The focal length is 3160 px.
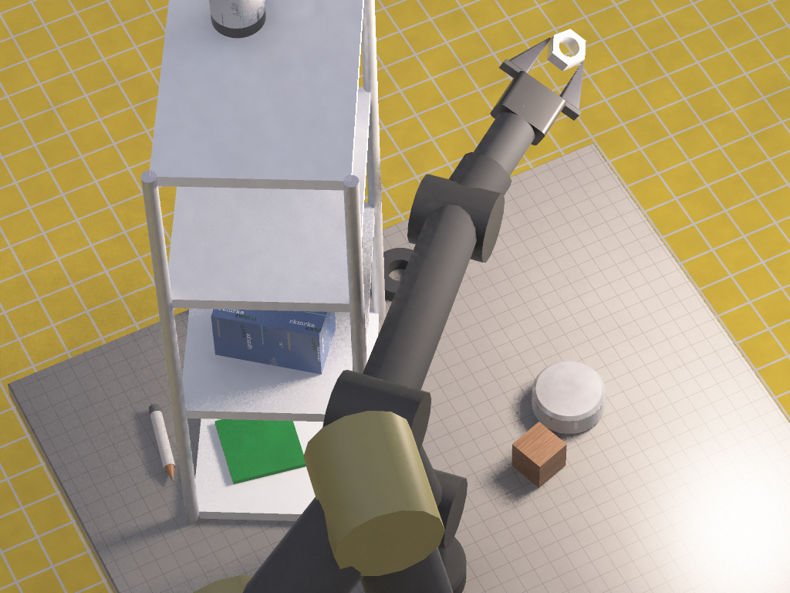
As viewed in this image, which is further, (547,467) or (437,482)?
(547,467)

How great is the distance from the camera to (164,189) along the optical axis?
4.878 metres

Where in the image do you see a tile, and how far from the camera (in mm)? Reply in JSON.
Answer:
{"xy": [259, 448], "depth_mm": 3657}

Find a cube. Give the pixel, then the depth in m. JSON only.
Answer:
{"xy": [538, 455], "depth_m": 3.616}

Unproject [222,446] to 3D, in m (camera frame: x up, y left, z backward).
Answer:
(-0.173, 0.199, -3.659)

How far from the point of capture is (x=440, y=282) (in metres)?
3.320

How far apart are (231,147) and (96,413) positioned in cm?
66.9

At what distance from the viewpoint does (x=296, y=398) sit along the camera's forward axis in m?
3.457

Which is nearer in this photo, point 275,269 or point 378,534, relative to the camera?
point 378,534

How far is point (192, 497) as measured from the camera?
11.740 feet

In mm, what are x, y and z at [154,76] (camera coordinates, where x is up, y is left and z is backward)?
(349, 381, -5014)

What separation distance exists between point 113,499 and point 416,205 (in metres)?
0.513

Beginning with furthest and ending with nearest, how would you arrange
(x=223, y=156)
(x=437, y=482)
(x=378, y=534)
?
(x=437, y=482) → (x=223, y=156) → (x=378, y=534)

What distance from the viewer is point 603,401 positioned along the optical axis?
3.678m

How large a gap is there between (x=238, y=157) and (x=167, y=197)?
174.6 centimetres

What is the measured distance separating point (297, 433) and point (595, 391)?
0.350 metres

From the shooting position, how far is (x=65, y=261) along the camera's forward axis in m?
4.799

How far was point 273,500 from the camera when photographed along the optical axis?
11.881 ft

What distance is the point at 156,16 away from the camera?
5088 millimetres
